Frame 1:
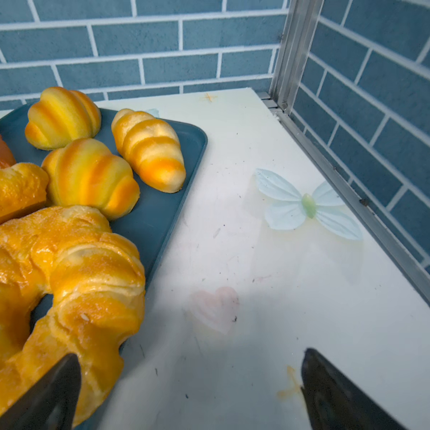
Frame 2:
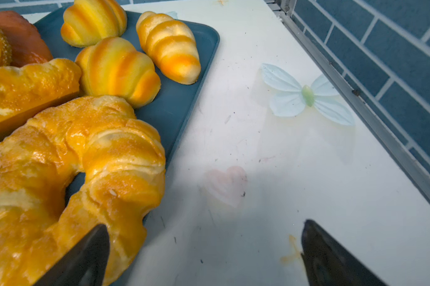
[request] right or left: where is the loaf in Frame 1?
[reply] Left
